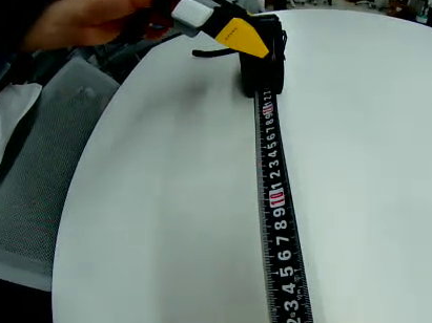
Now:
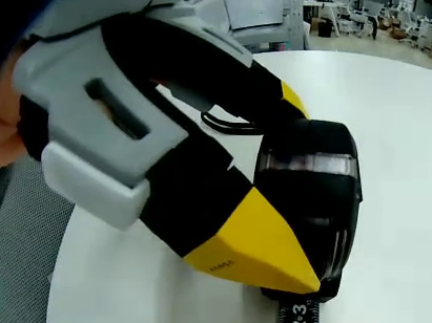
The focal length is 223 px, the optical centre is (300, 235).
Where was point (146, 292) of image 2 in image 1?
[166, 123]
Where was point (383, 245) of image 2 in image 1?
[314, 74]
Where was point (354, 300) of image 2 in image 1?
[299, 91]
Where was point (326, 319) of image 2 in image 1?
[283, 99]
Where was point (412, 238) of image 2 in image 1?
[334, 71]
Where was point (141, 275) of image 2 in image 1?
[162, 119]
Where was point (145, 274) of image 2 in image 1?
[165, 117]
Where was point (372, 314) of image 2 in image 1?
[311, 95]
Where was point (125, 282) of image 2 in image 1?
[149, 128]
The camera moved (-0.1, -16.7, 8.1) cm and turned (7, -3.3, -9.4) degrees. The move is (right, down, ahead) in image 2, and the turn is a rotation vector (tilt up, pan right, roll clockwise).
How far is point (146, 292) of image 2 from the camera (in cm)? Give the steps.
Match in image 1: (166, 123)
Lens distortion: too large to triangulate
Depth by eye ≈ 13.7 cm
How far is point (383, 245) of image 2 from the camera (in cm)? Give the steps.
Match in image 1: (314, 74)
Lens distortion: too large to triangulate
Depth by eye ≈ 15.4 cm
